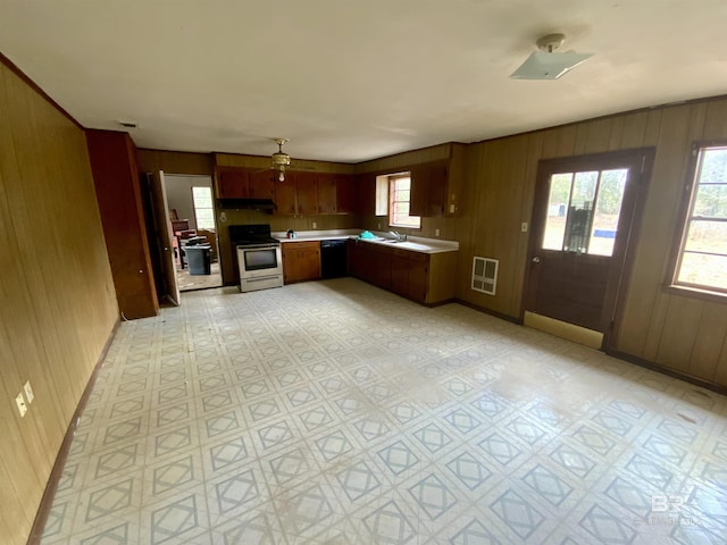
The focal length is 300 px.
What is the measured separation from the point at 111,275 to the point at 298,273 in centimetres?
285

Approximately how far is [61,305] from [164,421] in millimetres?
1163

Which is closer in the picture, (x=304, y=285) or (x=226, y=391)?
(x=226, y=391)

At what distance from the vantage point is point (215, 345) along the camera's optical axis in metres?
3.39

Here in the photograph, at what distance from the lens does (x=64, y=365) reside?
2150 mm

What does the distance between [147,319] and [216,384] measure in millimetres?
2257

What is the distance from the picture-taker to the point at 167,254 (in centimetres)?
453

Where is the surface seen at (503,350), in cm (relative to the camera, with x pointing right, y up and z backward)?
(152, -84, -329)

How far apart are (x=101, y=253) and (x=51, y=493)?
109 inches

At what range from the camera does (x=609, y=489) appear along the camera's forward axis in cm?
170

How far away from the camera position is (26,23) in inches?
57.4

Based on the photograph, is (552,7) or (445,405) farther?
(445,405)

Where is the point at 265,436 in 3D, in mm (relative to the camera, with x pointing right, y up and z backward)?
(-674, -1125, -2078)

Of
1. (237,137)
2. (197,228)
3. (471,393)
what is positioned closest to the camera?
(471,393)

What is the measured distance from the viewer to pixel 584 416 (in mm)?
2275

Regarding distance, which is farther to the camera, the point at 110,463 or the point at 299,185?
the point at 299,185

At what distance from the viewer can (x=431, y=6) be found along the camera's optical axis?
53.9 inches

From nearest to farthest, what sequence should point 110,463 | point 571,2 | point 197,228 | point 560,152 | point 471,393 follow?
point 571,2, point 110,463, point 471,393, point 560,152, point 197,228

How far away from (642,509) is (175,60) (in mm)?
3661

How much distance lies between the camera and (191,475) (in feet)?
5.83

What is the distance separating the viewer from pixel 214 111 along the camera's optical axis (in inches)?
114

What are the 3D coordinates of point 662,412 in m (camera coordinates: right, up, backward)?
(2.29, -1.07, -2.32)

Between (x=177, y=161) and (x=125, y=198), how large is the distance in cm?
159
